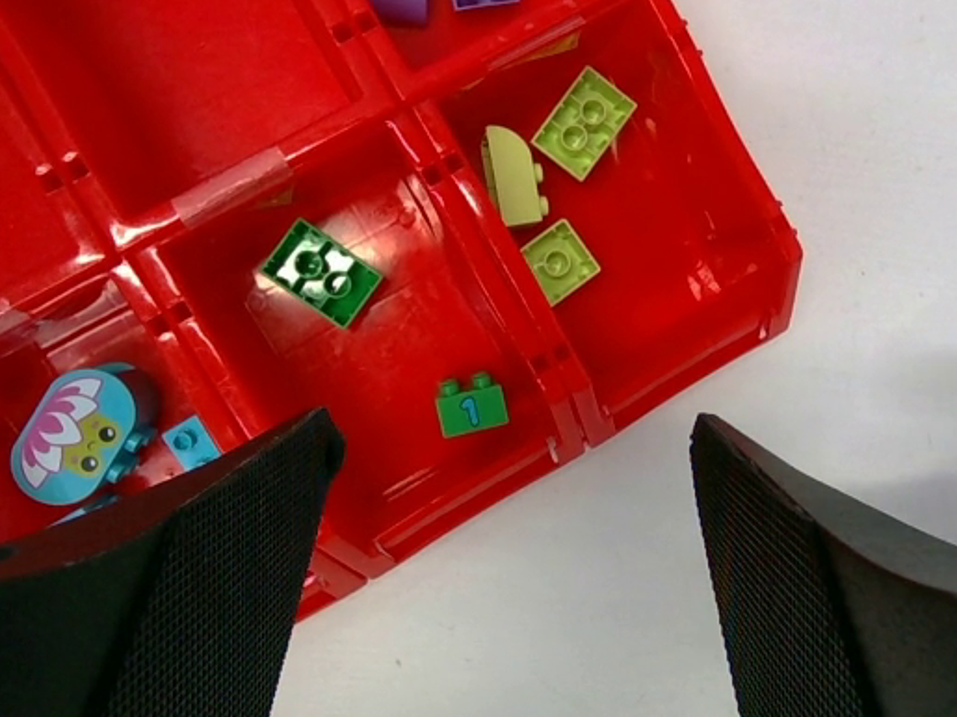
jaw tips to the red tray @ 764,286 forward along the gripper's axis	158 mm.
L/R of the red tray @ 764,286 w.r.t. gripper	Right.
